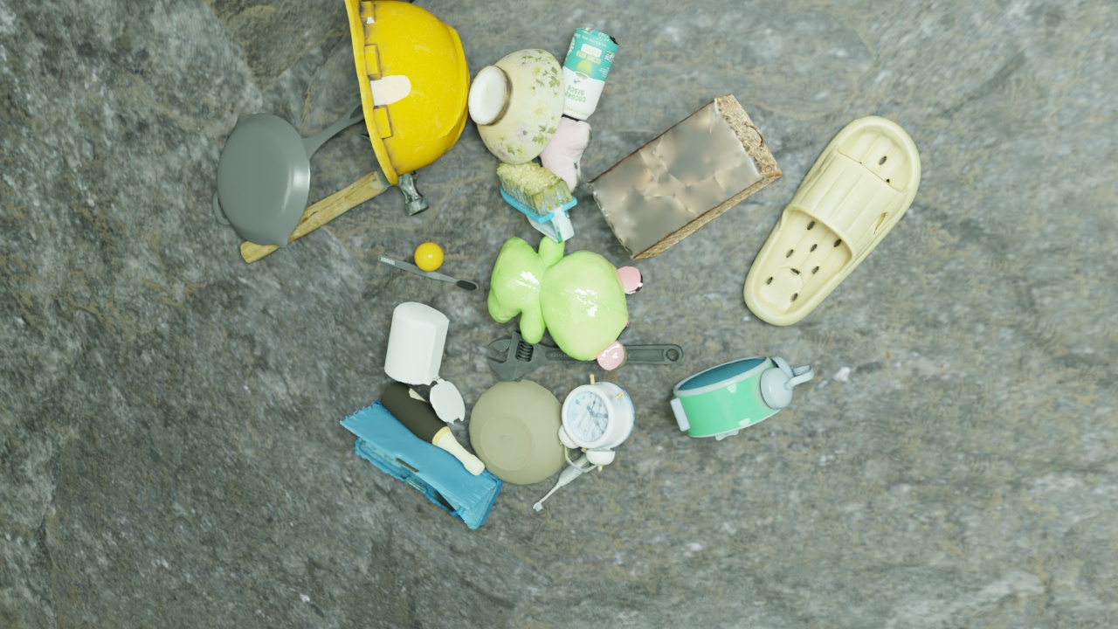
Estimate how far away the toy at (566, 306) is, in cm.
100.7
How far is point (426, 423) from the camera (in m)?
1.119
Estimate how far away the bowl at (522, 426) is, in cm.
111.0
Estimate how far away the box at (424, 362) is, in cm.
112.3
